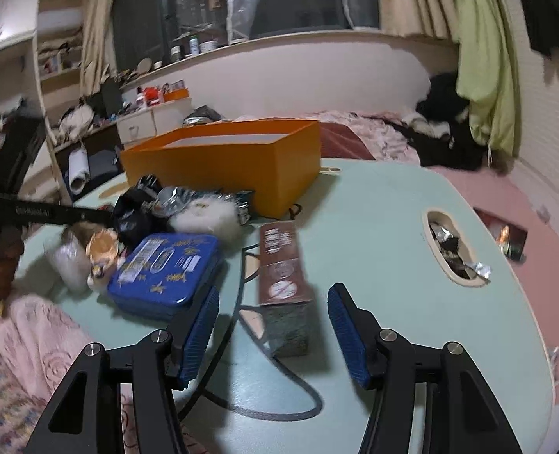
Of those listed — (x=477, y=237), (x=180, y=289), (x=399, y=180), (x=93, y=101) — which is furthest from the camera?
(x=93, y=101)

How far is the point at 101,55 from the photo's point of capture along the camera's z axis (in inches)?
46.74

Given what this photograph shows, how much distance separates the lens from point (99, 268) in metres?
0.12

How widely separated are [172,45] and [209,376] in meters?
2.12

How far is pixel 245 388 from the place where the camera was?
0.288 feet

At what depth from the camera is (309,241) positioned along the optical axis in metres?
0.18

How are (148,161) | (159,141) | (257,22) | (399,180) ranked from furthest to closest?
(257,22) → (159,141) → (399,180) → (148,161)

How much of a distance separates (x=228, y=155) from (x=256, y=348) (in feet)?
0.50

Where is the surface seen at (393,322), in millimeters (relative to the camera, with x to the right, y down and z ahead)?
(61, 51, 110)

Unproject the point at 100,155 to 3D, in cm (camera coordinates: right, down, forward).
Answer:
(-144.2, -57.9, 148.4)

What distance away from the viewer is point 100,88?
130.9 centimetres

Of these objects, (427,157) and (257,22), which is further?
(257,22)

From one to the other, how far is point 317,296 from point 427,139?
1134mm

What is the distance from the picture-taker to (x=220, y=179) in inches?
8.33

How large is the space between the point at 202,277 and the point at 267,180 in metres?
0.10

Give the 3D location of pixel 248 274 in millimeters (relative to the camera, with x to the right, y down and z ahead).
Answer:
(-20, 31, 153)

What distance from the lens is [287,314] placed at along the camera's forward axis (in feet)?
0.27

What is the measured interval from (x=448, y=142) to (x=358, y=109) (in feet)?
1.93

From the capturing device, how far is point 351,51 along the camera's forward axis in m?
1.08

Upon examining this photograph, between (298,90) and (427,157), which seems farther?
(298,90)

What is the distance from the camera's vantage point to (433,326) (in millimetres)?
103

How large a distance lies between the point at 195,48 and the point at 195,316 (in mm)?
1858

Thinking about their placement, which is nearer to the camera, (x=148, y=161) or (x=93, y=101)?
(x=148, y=161)
